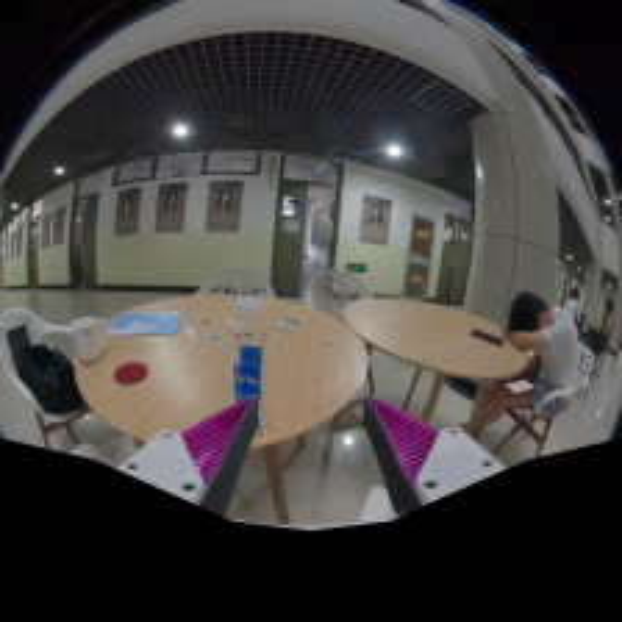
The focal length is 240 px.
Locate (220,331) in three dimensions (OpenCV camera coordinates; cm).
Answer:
(-27.4, 6.6, 70.0)

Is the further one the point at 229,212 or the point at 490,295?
the point at 229,212

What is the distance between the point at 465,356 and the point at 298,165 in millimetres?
4191

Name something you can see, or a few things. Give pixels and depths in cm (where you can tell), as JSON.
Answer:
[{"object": "round table", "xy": [209, 356], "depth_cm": 55.1}, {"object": "person", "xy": [540, 356]}, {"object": "bottle", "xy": [245, 370]}]

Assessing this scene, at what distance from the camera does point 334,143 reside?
9.868 ft

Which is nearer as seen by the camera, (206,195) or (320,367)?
(320,367)

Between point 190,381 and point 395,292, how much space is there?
4770 mm

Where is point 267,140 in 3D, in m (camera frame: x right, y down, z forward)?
(-0.659, -2.583, 2.990)

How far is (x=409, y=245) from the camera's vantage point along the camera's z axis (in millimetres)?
4480

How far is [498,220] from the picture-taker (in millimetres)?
1421

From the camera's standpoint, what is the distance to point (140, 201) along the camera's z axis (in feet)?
11.246

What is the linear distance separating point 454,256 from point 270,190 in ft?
13.486

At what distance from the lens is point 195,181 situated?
354.6 cm

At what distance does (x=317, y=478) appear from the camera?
96.1 cm

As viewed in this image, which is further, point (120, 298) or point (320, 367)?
point (120, 298)

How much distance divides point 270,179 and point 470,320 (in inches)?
152.13

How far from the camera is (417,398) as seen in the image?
164.1cm

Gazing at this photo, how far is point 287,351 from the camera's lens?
0.628m
